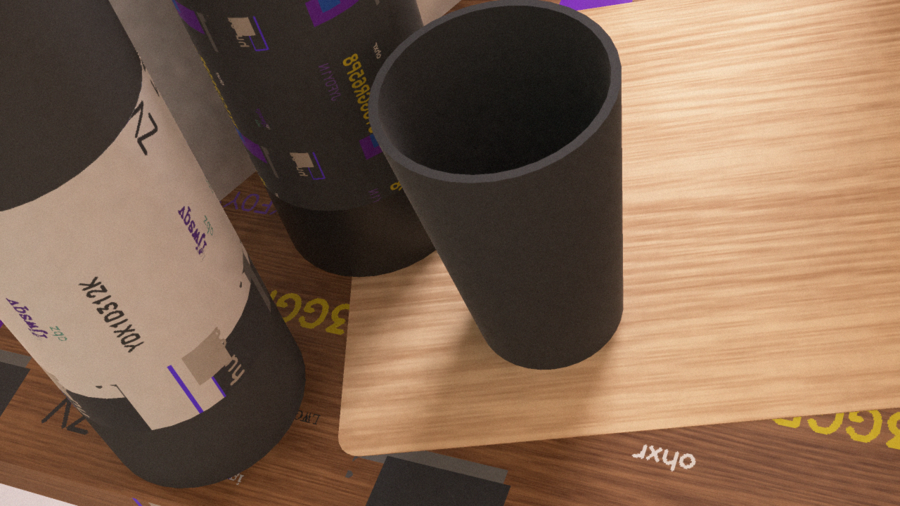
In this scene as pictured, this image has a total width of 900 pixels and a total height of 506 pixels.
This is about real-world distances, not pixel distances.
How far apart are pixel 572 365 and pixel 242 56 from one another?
0.153m

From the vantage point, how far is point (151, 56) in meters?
0.463

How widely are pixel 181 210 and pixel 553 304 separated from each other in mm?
120

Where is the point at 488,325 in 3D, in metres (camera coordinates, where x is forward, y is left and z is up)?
(0.422, -0.013, -0.024)

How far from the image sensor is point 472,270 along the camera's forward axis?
388 mm

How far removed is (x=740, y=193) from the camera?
0.466 m

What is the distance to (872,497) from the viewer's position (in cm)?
38.2

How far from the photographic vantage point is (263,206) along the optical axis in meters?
0.515

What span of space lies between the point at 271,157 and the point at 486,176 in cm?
11.7

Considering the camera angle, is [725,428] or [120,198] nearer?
[120,198]

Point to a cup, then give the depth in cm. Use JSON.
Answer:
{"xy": [531, 217], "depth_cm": 35.8}

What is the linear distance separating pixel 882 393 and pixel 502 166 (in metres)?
0.146

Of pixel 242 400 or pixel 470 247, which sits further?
pixel 242 400

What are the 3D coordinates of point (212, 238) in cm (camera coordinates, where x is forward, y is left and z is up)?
(38.1, 7.2, 0.4)

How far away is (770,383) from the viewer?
1.358 ft

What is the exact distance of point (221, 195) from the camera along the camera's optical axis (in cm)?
52.1

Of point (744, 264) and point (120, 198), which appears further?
point (744, 264)

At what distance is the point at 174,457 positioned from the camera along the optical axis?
0.421 meters
